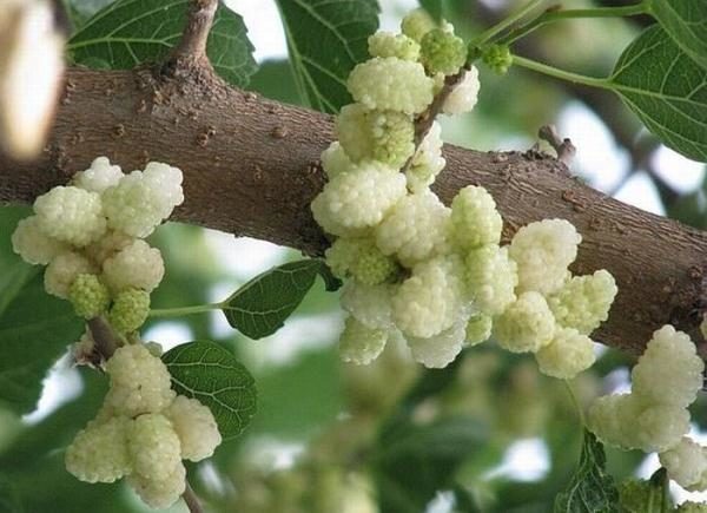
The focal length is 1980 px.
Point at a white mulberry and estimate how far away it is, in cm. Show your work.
Position in the image: (357, 199)
Opposite edges: (315, 218), (404, 177)
Span in the image = √((404 − 315)² + (218 − 177)²) = 98 px
Actual span ≈ 2.1 cm
Distance from the camera = focal length × actual span ÷ span in the image = 1980 × 2.1 ÷ 98 = 42.4 cm
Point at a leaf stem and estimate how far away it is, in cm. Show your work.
Position in the image: (561, 73)
Opposite edges: (513, 59), (612, 87)
Span in the image = √((612 − 513)² + (87 − 59)²) = 103 px
Actual span ≈ 2.3 cm
Distance from the camera = focal length × actual span ÷ span in the image = 1980 × 2.3 ÷ 103 = 44.2 cm
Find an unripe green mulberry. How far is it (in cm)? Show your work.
Position in the image: (376, 135)
Opposite edges: (336, 124), (414, 145)
Span in the image = √((414 − 336)² + (145 − 124)²) = 81 px
Actual span ≈ 1.7 cm
Distance from the camera = focal length × actual span ÷ span in the image = 1980 × 1.7 ÷ 81 = 41.6 cm
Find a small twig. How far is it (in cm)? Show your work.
Position in the image: (433, 113)
Opposite edges: (401, 171), (463, 67)
Span in the image = √((463 − 401)² + (171 − 67)²) = 121 px
Actual span ≈ 2.6 cm
Distance from the camera = focal length × actual span ÷ span in the image = 1980 × 2.6 ÷ 121 = 42.5 cm
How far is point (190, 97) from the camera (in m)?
0.45
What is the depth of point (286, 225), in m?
0.45
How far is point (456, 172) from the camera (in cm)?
45.2
